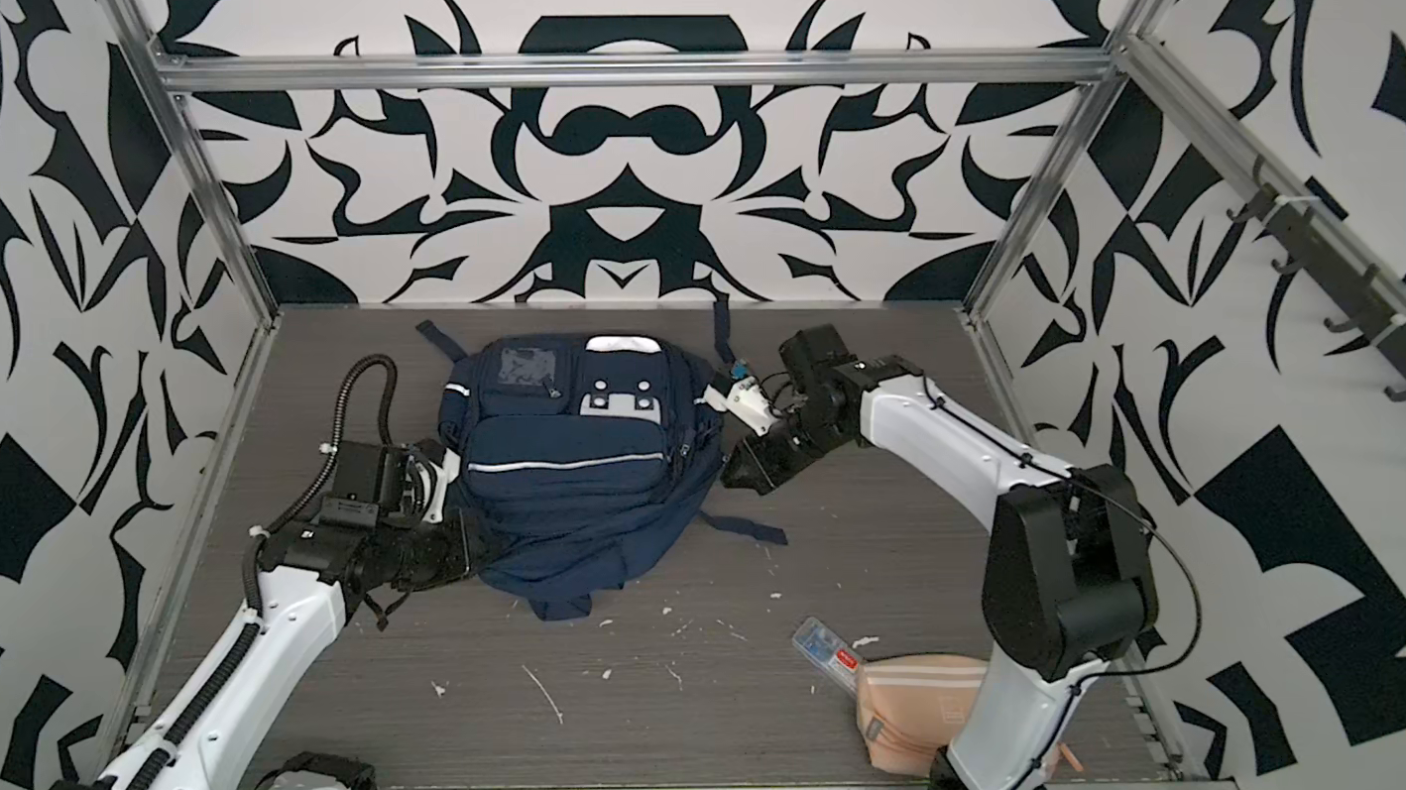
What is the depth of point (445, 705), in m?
0.845
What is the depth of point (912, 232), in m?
1.194
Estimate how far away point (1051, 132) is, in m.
1.043
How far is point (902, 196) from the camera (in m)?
1.140
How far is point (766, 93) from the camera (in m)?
1.011
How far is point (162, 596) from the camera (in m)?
0.978
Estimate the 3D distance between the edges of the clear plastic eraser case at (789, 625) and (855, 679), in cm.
8.9
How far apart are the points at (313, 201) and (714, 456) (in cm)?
71.1
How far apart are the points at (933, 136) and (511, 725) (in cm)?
95.3
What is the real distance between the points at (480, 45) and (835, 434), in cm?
64.6
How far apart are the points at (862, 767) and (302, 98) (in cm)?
106.4
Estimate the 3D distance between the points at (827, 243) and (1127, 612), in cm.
79.4
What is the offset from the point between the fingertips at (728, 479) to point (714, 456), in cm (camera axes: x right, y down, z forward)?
-2.0, -3.0, -2.1
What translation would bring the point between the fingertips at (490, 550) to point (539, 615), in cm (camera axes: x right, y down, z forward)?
5.4, 7.1, 0.1
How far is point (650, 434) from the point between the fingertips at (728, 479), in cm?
11.1
